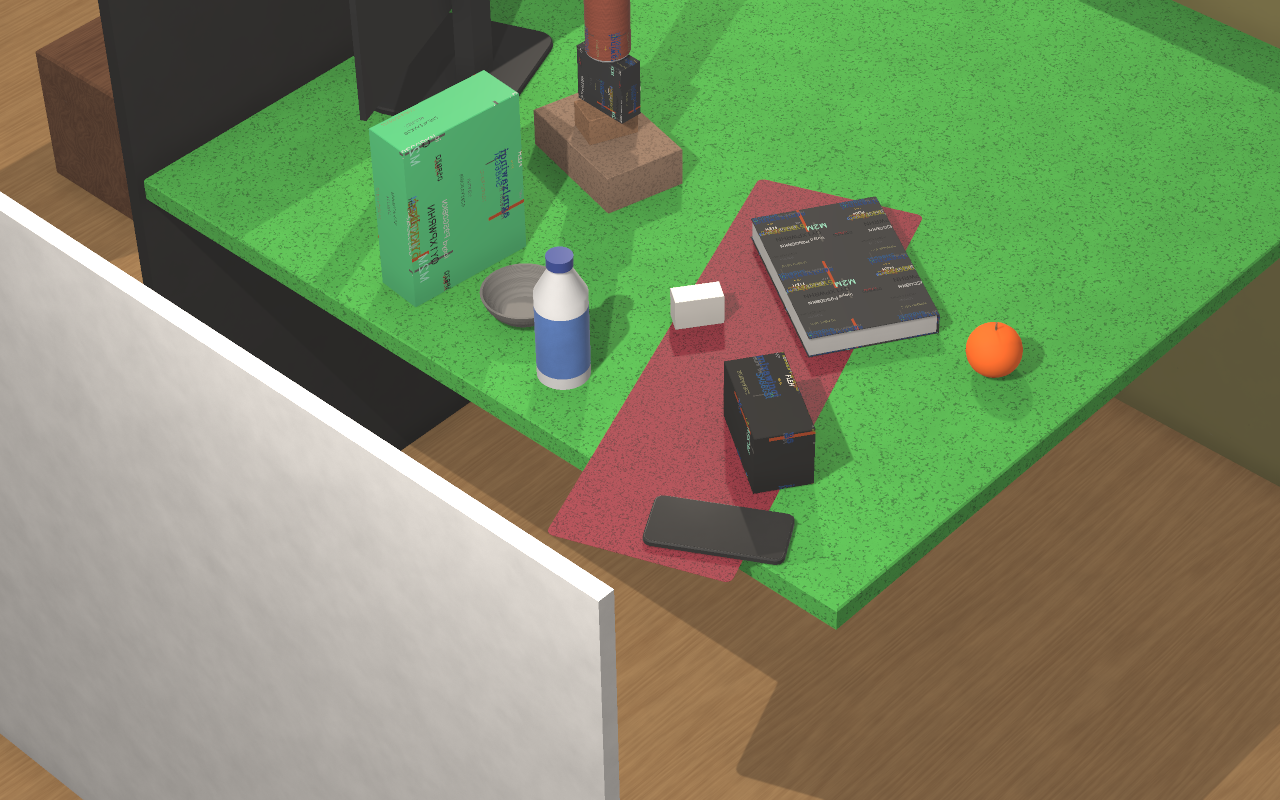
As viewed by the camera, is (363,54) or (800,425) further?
(363,54)

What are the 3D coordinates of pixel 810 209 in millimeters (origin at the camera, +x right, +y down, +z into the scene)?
(197, -220, 3426)

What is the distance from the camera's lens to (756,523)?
3.06 meters

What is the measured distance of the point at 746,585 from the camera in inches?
156.37

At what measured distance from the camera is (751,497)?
10.191ft

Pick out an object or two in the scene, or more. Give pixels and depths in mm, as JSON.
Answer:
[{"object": "box", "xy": [610, 85], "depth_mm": 3433}, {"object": "monitor", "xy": [441, 56], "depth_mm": 3696}]

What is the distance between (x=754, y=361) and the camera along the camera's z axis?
3.15m

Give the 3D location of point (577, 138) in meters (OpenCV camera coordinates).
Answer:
(-0.073, -0.308, 3.494)

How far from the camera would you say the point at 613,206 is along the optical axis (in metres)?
3.47

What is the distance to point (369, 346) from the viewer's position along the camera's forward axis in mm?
4015

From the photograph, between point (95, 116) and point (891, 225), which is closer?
point (891, 225)

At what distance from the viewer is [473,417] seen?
4231 mm

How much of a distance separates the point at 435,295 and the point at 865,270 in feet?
1.59

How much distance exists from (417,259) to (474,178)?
11.0 centimetres

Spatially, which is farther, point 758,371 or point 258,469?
point 758,371

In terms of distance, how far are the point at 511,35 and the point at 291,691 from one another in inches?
39.17

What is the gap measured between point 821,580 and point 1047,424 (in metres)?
0.34

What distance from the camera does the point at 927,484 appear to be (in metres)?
3.12
